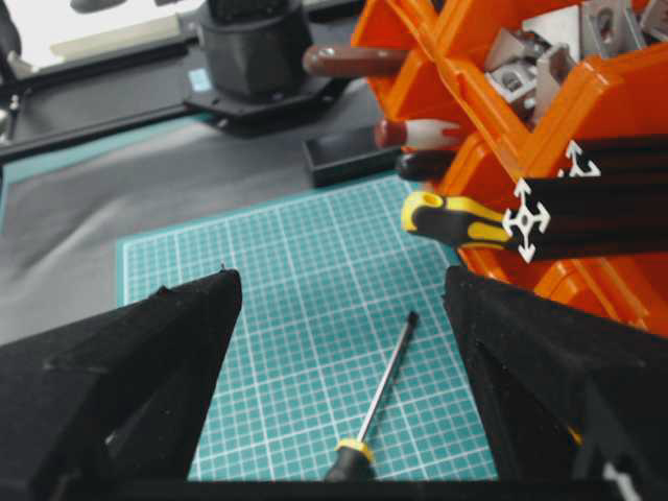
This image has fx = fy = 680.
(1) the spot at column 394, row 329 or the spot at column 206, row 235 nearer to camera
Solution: the spot at column 394, row 329
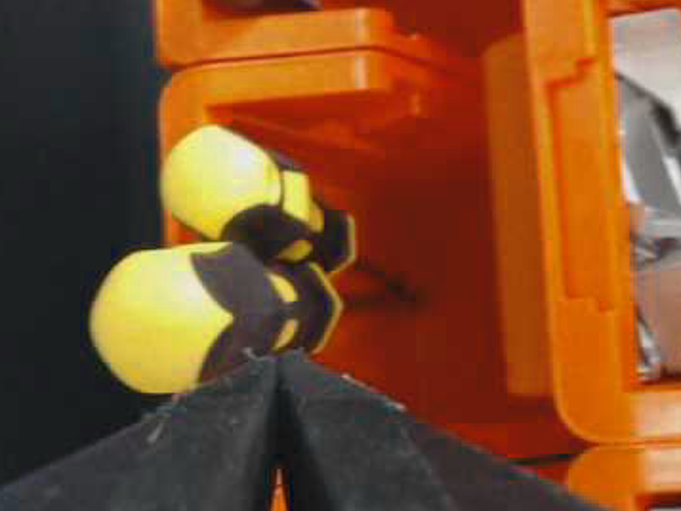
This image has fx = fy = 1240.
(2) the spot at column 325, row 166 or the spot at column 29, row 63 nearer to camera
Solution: the spot at column 325, row 166
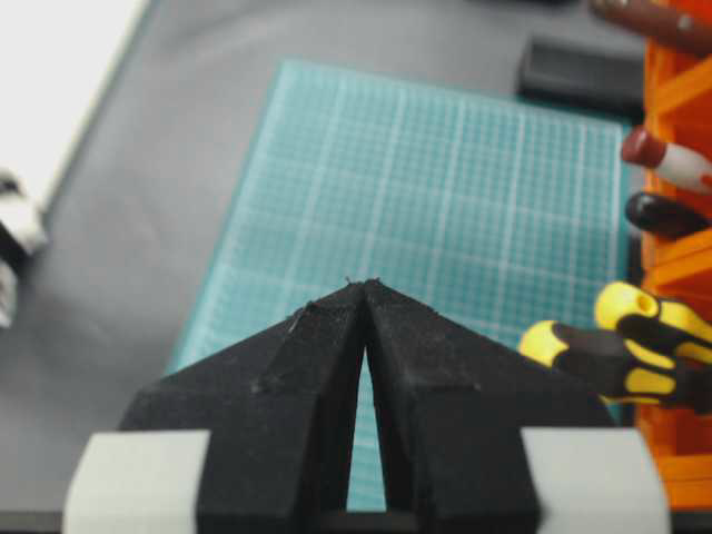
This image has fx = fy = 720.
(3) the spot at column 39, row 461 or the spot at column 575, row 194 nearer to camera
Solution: the spot at column 39, row 461
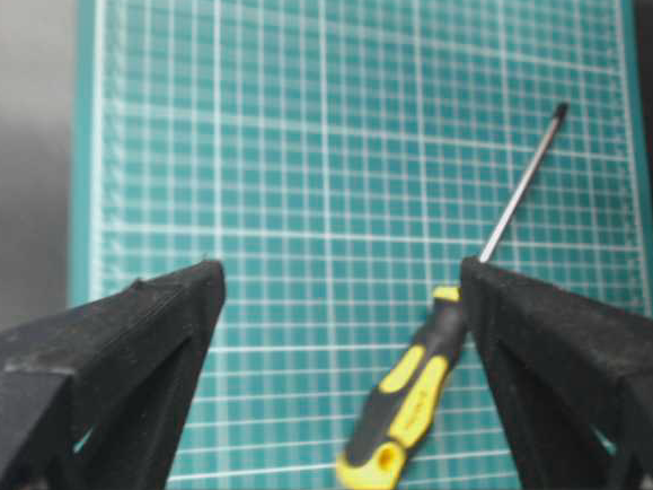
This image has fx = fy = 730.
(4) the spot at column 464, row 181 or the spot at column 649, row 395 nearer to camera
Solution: the spot at column 649, row 395
